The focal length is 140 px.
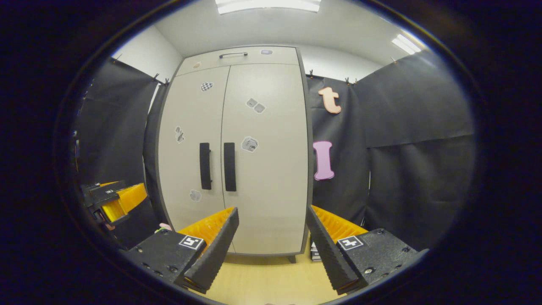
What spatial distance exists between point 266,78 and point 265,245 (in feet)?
2.14

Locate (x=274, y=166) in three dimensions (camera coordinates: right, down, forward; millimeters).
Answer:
(8, 35, 383)

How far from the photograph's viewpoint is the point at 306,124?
0.39 meters

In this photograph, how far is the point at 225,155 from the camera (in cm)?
34.5

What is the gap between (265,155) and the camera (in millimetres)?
382

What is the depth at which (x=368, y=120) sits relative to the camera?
89.8cm

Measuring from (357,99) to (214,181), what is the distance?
1.30 m

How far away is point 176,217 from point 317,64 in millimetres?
1572

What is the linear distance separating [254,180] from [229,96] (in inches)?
11.98

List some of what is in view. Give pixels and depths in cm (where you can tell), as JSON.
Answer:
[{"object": "floor", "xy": [271, 284]}, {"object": "shoe cabinet", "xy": [271, 178], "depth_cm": 38.3}]

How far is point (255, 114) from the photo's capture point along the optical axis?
1.247 ft

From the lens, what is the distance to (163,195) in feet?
1.19

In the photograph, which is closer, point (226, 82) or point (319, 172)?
point (226, 82)

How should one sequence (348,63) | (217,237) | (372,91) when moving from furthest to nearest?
(348,63) → (372,91) → (217,237)

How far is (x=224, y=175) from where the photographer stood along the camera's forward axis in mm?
346

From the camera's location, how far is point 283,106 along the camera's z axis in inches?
15.08

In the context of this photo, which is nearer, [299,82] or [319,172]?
[299,82]

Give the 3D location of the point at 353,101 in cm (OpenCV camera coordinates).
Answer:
(72.6, -54.3, 96.1)
